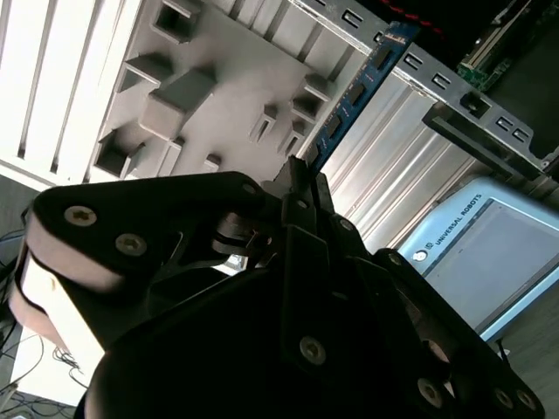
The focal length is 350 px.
camera to the point at (272, 58) distance pls
Give it in mm. Answer in a sentence.
It's about 355 mm away.
the point at (120, 244) vs the ram near (358, 92), which is further away
Answer in a sentence.
My answer is the ram near (358, 92).
How far from the camera would you say the point at (54, 134) is? Give it in mm. Tell me briefly.
Estimated at 408 mm.
Find the distance between the point at (107, 59) and the ram near (358, 92). Give it in mm. Tell me briefly.
roughly 318 mm
Could you estimate how far the point at (313, 104) is from the camera? Give it in mm. Answer in a sentence.
It's about 358 mm away.
Determine whether the point at (193, 84) is located at a distance greater than 200 mm from the camera. Write 1 for yes and 0 for no.
1
Which is farther away in this picture, the point at (107, 59) or the point at (525, 99)? Answer in a sentence.
The point at (107, 59), it's more distant.
